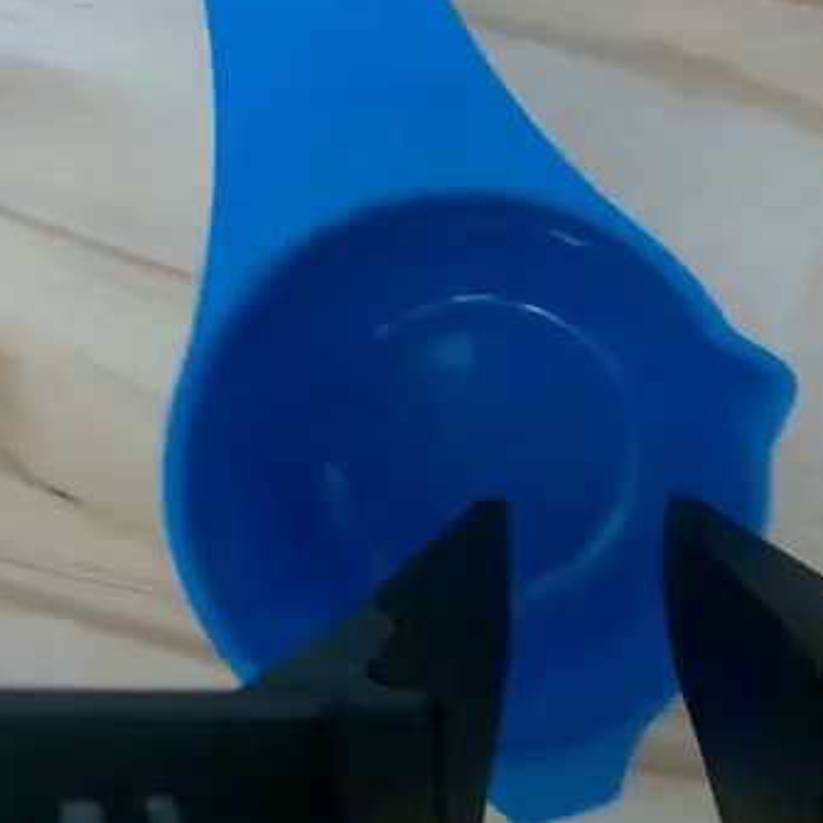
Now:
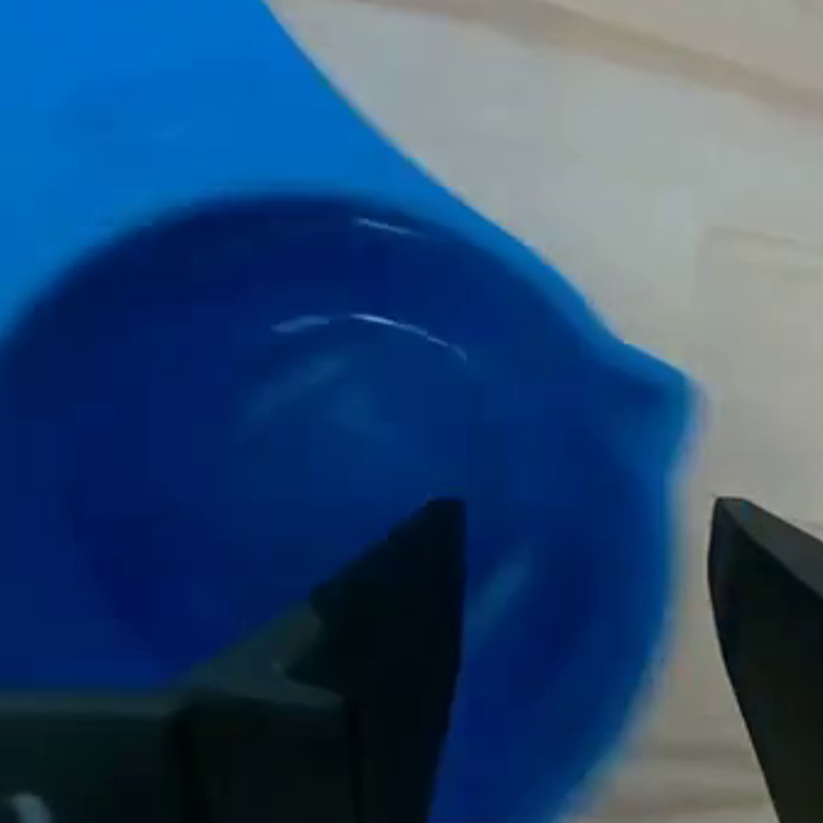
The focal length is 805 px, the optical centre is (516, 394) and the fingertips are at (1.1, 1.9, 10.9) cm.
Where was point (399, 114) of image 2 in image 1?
[572, 141]
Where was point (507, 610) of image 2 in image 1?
[596, 566]
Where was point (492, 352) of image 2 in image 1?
[623, 344]
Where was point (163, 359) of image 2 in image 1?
[357, 329]
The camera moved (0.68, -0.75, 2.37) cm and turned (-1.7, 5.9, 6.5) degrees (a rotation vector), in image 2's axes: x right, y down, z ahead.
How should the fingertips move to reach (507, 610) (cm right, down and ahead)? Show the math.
Match in image 1: (596, 566)
Lens distortion: small
Corrected for the turn = (596, 566) rotated by (1.7, -5.9, -6.5) degrees = (530, 535)
Disparity in y = 535 − 610 = -75 px
Pixels from centre = 535 − 394 = 141 px
Depth = (focal length × move down − pixels from centre × move ahead) ÷ disparity = (805 × (-0.75) − 141 × 2.37) ÷ (-75) = (-603.75 − 334.17) ÷ (-75) = -937.92 ÷ (-75) = 12.5 cm
Right of the camera = (x − centre x) × depth ÷ focal length = (507 − 516) × 12.5 ÷ 805 = -0.1 cm
Down from the camera = (y − centre y) × depth ÷ focal length = (610 − 394) × 12.5 ÷ 805 = 3.4 cm
Offset = (right, down, depth) − fingertips = (-0.1, 3.4, 12.5) − (1.1, 1.9, 10.9) = (-1.2, 1.5, 1.6) cm
Would the fingertips close on that exact spot? no
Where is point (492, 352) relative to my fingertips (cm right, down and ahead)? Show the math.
Match in image 1: (623, 344)
Lens distortion: small
Corrected for the turn = (623, 344) rotated by (1.7, -5.9, -6.5) degrees = (532, 313)
Disparity in x = 532 − 492 = 40 px
Pixels from centre = 532 − 516 = 16 px
Depth = (focal length × move right − pixels from centre × move ahead) ÷ disparity = (805 × 0.68 − 16 × 2.37) ÷ 40 = (547.4 − 37.92) ÷ 40 = 509.48 ÷ 40 = 12.7 cm
Right of the camera = (x − centre x) × depth ÷ focal length = (492 − 516) × 12.7 ÷ 805 = -0.4 cm
Down from the camera = (y − centre y) × depth ÷ focal length = (352 − 394) × 12.7 ÷ 805 = -0.7 cm
Offset = (right, down, depth) − fingertips = (-0.4, -0.7, 12.7) − (1.1, 1.9, 10.9) = (-1.5, -2.6, 1.8) cm
Would the fingertips close on that exact spot? no
